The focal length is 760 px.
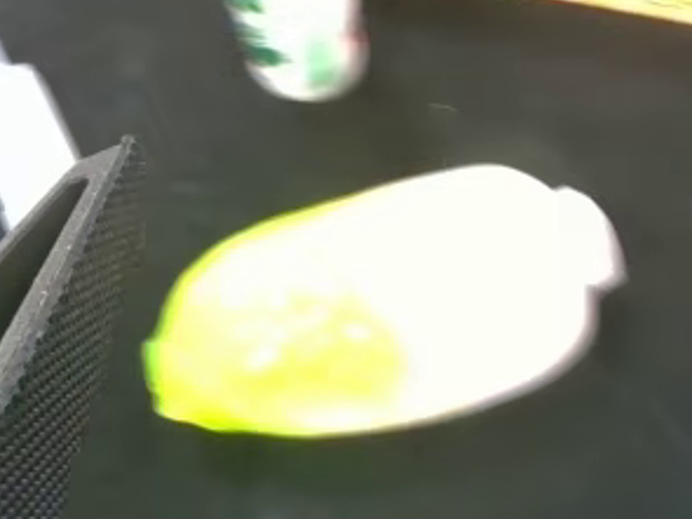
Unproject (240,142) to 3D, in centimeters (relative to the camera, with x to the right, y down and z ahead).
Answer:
(-5.1, -5.7, 36.7)

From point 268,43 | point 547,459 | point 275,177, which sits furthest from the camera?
point 275,177

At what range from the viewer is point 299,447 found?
317mm

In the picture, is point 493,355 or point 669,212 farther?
point 669,212

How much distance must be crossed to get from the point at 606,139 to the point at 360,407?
0.174 meters

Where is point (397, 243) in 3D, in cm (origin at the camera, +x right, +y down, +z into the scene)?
(1.9, -0.6, 28.3)

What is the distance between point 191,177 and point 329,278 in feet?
0.387

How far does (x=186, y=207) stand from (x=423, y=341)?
0.468 feet

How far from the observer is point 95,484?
1.053 feet

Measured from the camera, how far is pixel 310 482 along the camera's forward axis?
1.022 feet

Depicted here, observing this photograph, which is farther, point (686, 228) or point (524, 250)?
point (686, 228)

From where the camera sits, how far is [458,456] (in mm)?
308

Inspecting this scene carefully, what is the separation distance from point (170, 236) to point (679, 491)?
0.240m

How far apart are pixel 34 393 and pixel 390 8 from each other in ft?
1.100

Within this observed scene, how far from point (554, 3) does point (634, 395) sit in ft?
0.643

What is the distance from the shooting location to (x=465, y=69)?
1.208ft

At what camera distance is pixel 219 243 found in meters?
0.351

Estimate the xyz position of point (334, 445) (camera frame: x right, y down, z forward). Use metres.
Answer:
(-0.004, 0.075, 0.315)

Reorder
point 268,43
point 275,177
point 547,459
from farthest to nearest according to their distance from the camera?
point 275,177
point 268,43
point 547,459

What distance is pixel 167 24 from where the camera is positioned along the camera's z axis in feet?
1.294

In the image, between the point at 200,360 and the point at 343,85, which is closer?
the point at 200,360

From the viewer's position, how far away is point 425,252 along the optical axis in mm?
281

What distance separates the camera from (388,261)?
281 millimetres
